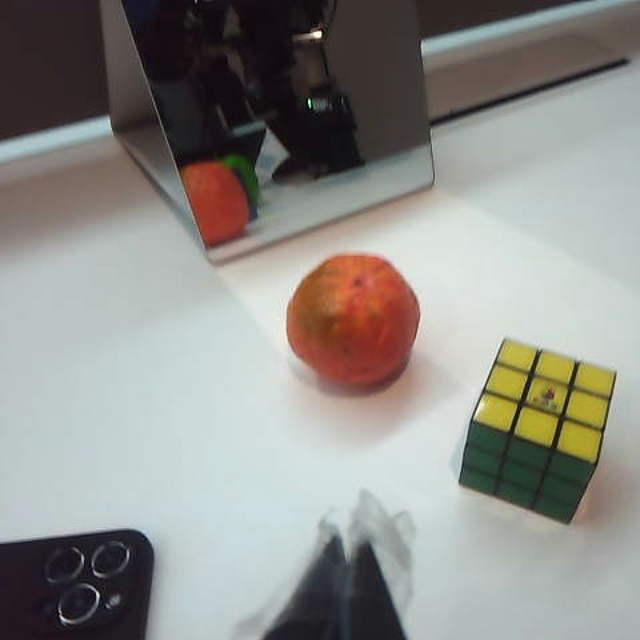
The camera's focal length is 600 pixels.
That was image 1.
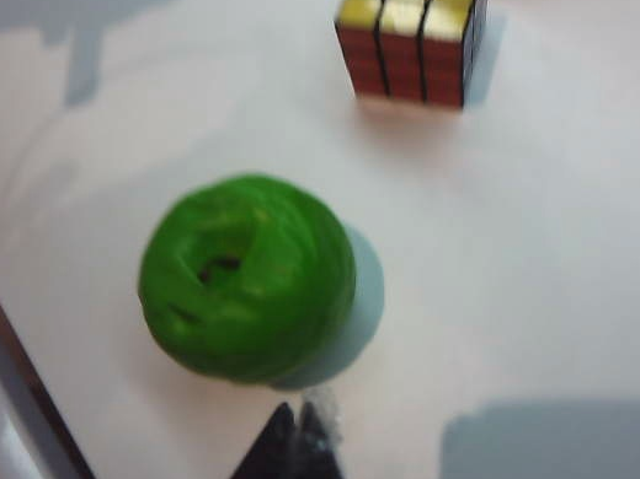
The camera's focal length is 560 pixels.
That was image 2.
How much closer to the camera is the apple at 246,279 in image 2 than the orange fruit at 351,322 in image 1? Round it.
12 centimetres

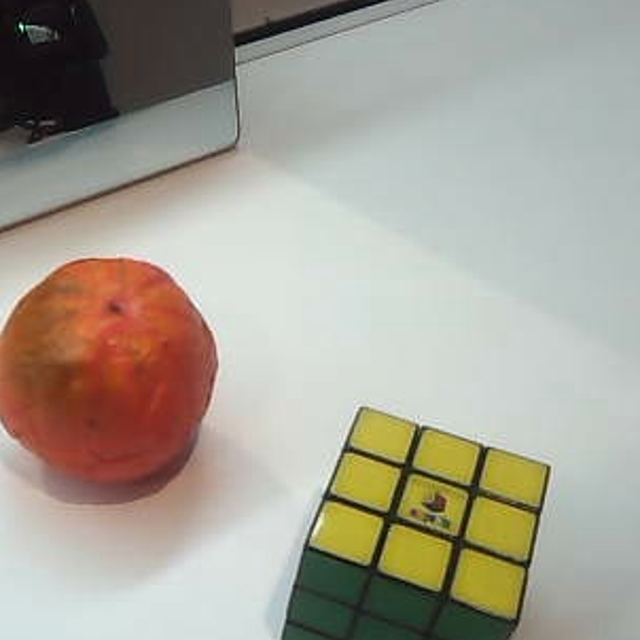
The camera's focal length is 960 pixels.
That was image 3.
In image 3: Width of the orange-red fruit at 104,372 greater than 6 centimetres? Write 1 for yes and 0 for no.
1

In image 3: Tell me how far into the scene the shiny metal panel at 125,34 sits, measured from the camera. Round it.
42 centimetres

